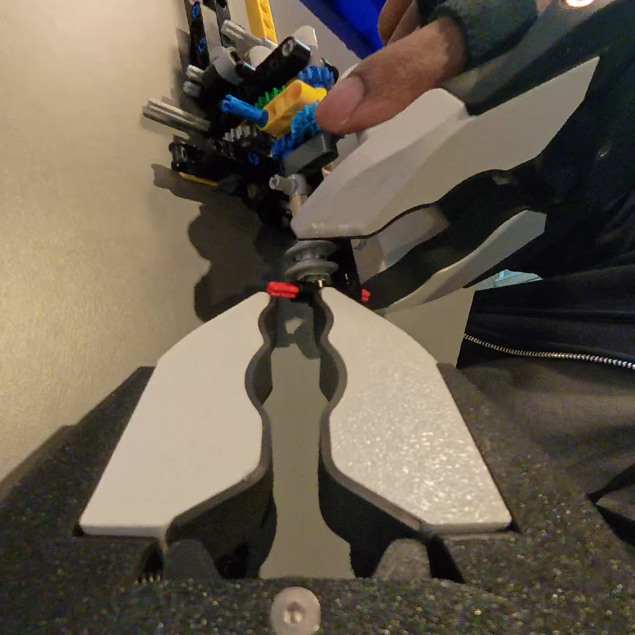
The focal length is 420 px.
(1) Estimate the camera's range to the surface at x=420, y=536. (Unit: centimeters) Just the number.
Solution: 6.2
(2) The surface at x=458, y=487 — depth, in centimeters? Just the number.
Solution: 6.9
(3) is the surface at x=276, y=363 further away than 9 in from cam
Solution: No.
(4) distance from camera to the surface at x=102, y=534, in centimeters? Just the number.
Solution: 6.0
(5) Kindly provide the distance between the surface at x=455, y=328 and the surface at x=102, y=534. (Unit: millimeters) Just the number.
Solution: 296
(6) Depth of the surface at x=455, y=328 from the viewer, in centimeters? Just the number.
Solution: 32.3
